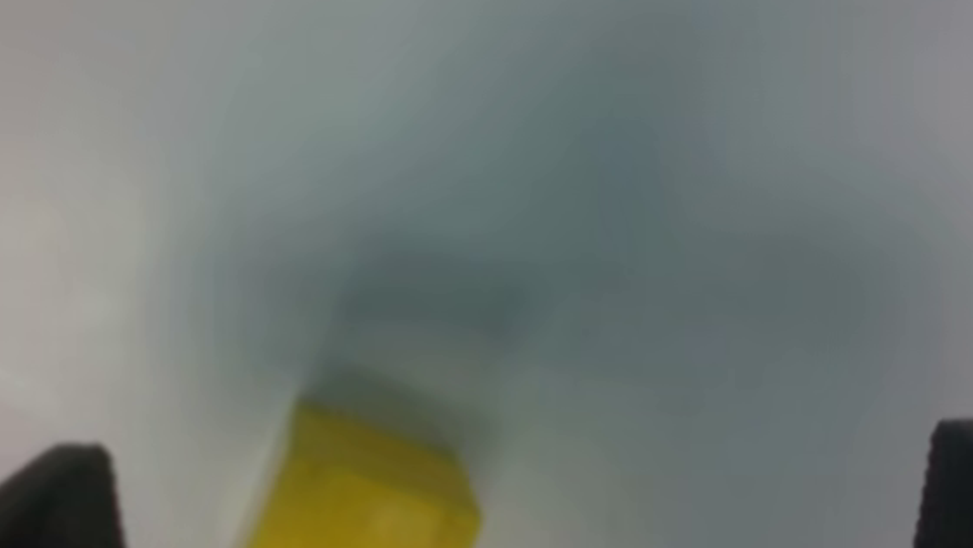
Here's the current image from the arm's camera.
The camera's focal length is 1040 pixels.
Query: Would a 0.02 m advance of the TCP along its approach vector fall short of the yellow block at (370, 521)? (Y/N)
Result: Y.
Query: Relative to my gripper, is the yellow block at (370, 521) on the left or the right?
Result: In the photo, the yellow block at (370, 521) is found to the left of the gripper.
